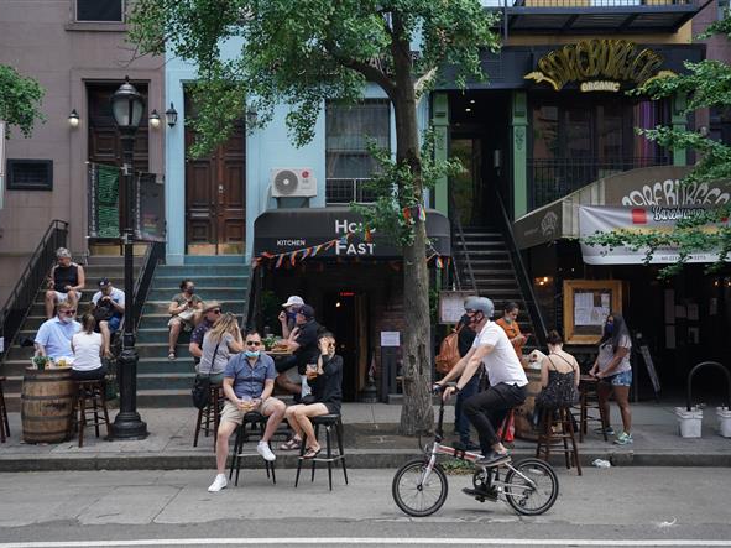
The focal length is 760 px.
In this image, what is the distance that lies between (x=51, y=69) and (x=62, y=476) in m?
9.45

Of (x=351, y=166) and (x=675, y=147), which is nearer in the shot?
(x=675, y=147)

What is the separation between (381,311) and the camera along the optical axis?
1485 cm

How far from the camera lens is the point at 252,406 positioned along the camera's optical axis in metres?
8.31

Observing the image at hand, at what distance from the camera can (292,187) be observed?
586 inches

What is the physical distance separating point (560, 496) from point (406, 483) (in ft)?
6.23

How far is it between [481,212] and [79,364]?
10527 millimetres

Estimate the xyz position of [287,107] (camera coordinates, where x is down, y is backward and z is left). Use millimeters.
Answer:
(-3429, -15521, 1601)

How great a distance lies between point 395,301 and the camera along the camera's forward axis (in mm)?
14778

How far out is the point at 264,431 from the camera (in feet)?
29.6

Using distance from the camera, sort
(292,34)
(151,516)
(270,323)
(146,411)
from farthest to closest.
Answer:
(270,323) > (146,411) > (292,34) > (151,516)

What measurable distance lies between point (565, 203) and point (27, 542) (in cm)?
922

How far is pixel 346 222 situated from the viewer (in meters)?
13.5

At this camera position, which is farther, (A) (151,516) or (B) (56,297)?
(B) (56,297)

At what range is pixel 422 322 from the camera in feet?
34.0

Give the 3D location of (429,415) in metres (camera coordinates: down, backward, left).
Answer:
(1.90, -10.20, -0.86)

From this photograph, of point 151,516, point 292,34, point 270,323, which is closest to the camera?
point 151,516

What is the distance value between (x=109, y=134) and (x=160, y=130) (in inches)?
52.8

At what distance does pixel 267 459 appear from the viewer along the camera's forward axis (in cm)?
820

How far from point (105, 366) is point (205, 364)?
236 cm

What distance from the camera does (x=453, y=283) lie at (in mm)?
14603

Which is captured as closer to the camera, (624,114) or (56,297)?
(56,297)

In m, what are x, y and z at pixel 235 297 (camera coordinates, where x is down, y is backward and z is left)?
(0.45, -14.36, 2.47)
